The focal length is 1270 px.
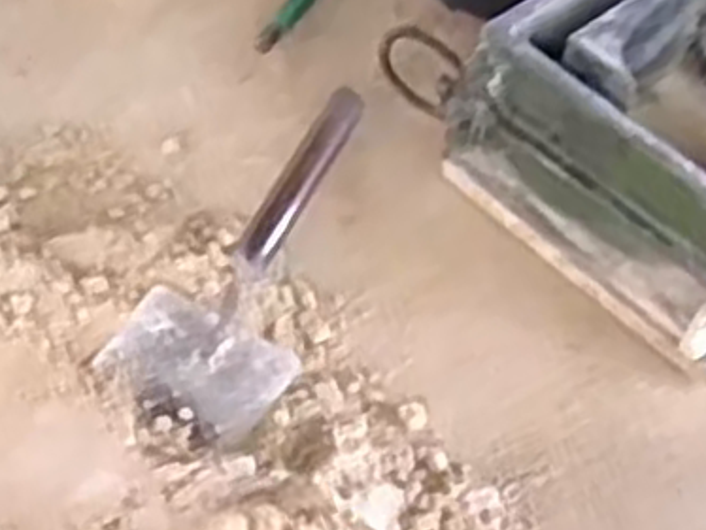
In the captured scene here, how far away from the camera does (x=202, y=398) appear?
0.759 m

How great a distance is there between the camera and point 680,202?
2.523ft

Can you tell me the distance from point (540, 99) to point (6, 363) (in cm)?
37.2

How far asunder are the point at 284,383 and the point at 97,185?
0.227m

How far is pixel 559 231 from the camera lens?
2.809ft

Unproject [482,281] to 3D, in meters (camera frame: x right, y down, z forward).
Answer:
(0.087, 0.012, 0.866)

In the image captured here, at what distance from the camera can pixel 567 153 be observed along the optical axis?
0.824 m

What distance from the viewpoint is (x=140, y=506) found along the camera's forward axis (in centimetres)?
67.2

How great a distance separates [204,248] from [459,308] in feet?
0.580

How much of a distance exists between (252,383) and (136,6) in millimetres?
384

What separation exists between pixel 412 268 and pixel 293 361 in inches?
5.04

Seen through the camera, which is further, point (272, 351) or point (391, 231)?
point (391, 231)

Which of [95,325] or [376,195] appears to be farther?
[376,195]

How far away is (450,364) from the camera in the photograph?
2.705 ft

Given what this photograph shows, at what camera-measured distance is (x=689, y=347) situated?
81.0 centimetres

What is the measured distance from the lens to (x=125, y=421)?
715 mm

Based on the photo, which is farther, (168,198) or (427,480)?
(168,198)

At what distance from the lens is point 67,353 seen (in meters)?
0.757

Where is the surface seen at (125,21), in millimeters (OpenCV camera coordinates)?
(-179, -190, 1007)

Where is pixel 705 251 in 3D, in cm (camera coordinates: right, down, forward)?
(20.9, -0.7, 77.0)

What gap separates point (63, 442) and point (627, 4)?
451 mm
